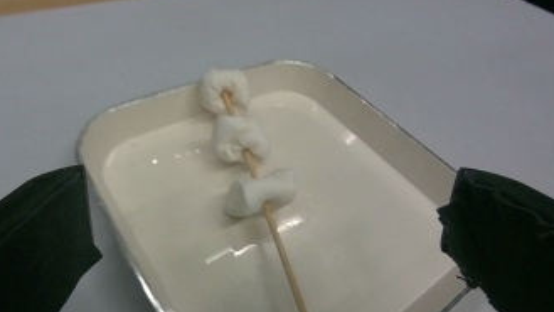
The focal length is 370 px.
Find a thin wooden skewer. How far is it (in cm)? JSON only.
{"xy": [251, 162], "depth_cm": 18.0}
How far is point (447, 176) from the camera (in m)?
0.176
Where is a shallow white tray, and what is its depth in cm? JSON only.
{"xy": [359, 226], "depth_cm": 16.8}
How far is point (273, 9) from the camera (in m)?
0.308
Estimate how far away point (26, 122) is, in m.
0.188
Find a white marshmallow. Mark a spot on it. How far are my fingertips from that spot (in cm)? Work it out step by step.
Where the fingertips would meet: at (263, 191), depth ≈ 11.4 cm
White marshmallow: at (273, 188), depth ≈ 15.7 cm
Forward = object depth - fingertip depth = 15.7 - 11.4 = 4.3 cm
Right of the fingertips ≈ 0.8 cm
Down from the fingertips ≈ 0.1 cm
Total distance = √(forward² + right² + down²) = √(4.3² + 0.8² + 0.1²) = 4.4 cm
